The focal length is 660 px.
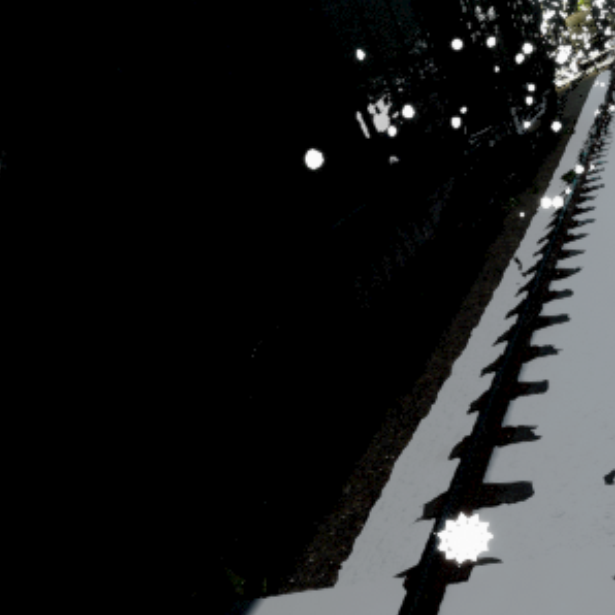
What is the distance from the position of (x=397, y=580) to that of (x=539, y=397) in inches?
86.7

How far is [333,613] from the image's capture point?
12.5 ft

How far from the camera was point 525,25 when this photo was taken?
2128cm

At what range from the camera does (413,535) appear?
4.28m

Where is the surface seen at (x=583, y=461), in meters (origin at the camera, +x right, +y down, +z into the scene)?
(1.84, 1.01, 4.07)

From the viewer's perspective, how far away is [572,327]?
6318 millimetres

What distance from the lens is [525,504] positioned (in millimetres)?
3936

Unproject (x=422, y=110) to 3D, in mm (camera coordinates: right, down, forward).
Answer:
(1837, -2924, 10705)

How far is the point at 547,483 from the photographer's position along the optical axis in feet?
13.2

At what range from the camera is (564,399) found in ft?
16.4

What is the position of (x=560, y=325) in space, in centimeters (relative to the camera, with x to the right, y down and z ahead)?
(258, 17, 648)

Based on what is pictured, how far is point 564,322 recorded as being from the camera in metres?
6.51

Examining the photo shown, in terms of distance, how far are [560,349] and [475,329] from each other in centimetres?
207

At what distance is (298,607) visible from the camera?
407 centimetres
